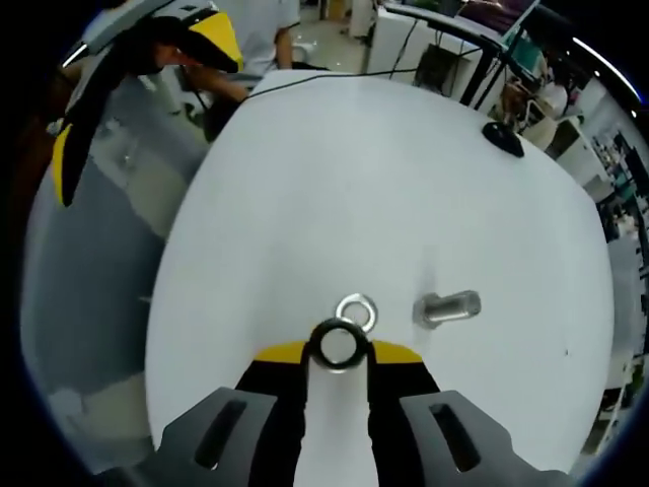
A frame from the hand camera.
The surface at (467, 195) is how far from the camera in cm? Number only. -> 22.3
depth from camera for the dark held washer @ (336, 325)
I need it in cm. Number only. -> 12.4
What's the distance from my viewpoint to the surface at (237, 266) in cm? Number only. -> 18.1
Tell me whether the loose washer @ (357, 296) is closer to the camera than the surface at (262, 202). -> Yes.
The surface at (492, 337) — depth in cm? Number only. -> 16.7
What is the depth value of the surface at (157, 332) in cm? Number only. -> 15.3
